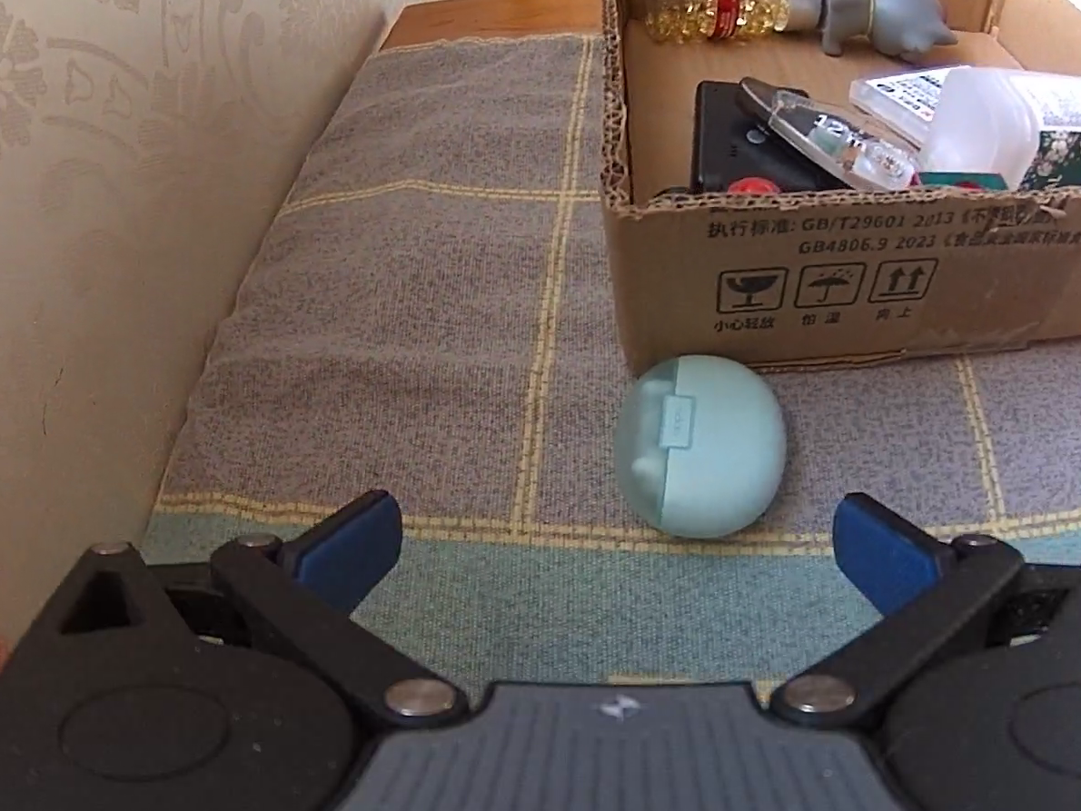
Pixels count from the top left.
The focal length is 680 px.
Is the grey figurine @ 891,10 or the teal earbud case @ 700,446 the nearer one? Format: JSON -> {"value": "teal earbud case"}
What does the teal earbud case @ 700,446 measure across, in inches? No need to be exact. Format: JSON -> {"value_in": 2}
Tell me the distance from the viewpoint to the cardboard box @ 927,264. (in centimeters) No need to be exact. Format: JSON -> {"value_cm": 19}
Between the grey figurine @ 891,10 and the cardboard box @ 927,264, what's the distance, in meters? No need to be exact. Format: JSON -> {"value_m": 0.20}
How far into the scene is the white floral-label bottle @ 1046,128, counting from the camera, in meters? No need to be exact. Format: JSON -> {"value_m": 0.19}
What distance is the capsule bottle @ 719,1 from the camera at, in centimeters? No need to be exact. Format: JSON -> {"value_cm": 31}
